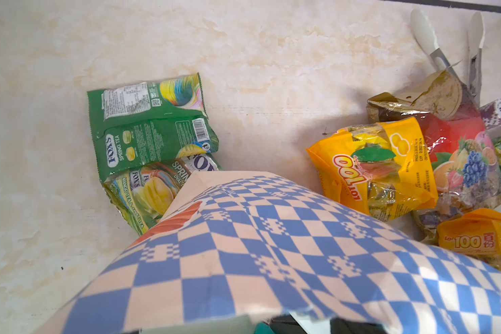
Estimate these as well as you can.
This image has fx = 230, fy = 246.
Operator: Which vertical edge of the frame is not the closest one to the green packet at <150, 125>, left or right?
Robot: right
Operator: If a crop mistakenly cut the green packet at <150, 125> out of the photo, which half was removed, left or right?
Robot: left
